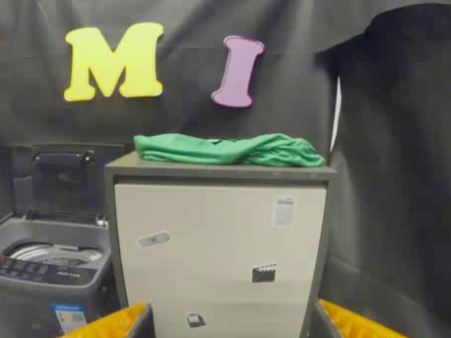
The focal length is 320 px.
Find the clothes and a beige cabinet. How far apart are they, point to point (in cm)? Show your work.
Clothes: pixel (229, 149), depth ≈ 56.0 cm
Beige cabinet: pixel (220, 289), depth ≈ 54.5 cm
Gap across the image ≈ 28.9 cm
Depth gap = 56.0 − 54.5 = 1.5 cm
Total distance = √(gap across the image² + depth gap²) = √(28.9² + 1.5²) = 28.9 cm
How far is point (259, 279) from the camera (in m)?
0.55
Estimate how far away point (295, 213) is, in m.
0.52
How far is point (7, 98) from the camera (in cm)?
92.3
